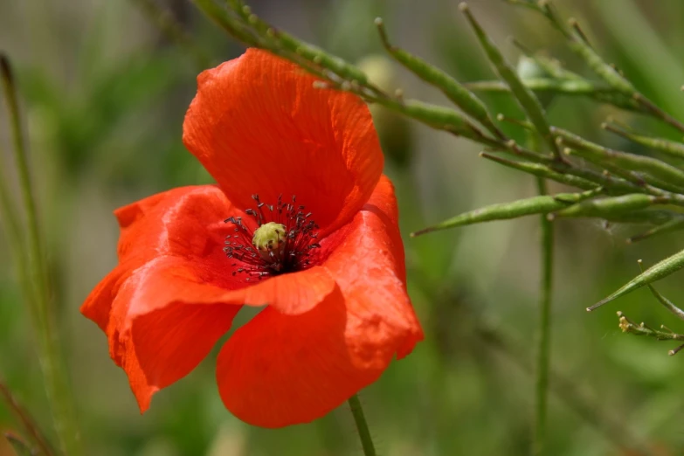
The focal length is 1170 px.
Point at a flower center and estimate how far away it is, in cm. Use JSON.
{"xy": [272, 239], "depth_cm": 25.3}
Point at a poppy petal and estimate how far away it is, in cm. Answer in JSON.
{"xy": [181, 287], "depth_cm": 20.7}
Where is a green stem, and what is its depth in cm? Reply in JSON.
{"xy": [543, 318], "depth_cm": 23.6}
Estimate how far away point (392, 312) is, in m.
0.193
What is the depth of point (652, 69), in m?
0.310
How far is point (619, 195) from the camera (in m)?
0.182
